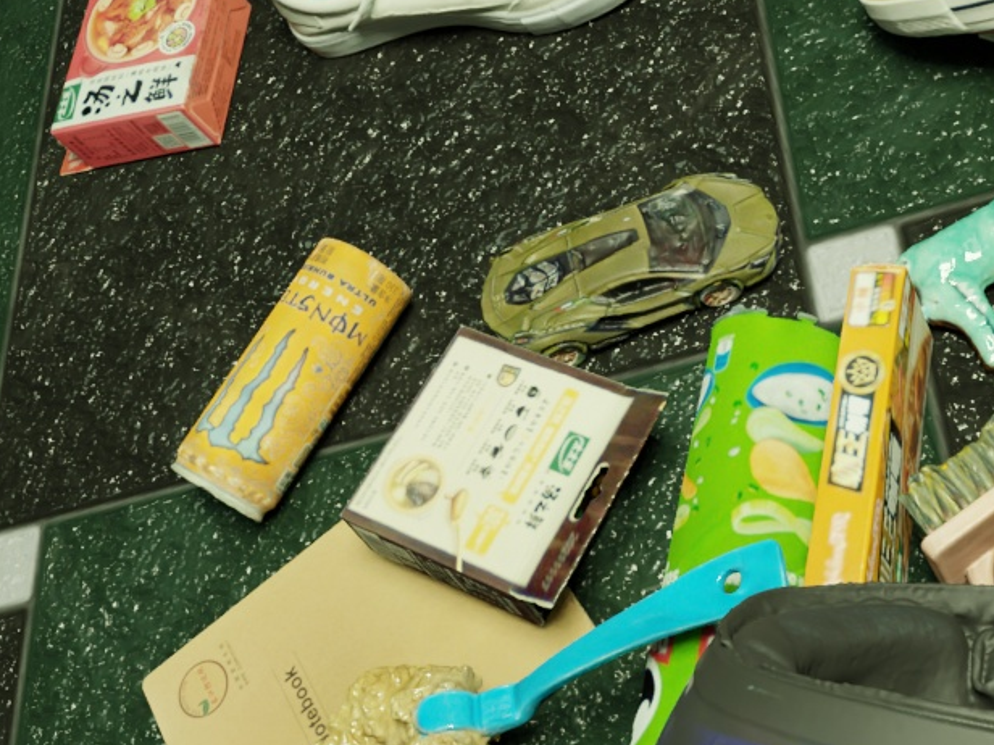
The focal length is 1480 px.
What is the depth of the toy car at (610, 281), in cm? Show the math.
Edge pixels: (486, 325), (774, 208)
True size ≈ 15.8 cm
Size in pixels = √((774 − 486)² + (325 − 208)²) = 311 px
Depth = focal length × true size / size in pixels = 1480 × 15.8 / 311 = 75.2 cm
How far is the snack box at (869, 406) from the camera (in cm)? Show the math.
Edge pixels: (897, 264), (854, 582)
True size ≈ 13.7 cm
Size in pixels = √((897 − 854)² + (582 − 264)²) = 321 px
Depth = focal length × true size / size in pixels = 1480 × 13.7 / 321 = 63.2 cm
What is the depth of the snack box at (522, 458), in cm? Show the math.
Edge pixels: (556, 360), (435, 578)
True size ≈ 11.7 cm
Size in pixels = √((556 − 435)² + (578 − 360)²) = 249 px
Depth = focal length × true size / size in pixels = 1480 × 11.7 / 249 = 69.5 cm
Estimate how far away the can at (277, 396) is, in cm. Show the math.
Edge pixels: (370, 256), (214, 496)
True size ≈ 15.1 cm
Size in pixels = √((370 − 214)² + (496 − 256)²) = 286 px
Depth = focal length × true size / size in pixels = 1480 × 15.1 / 286 = 78.1 cm
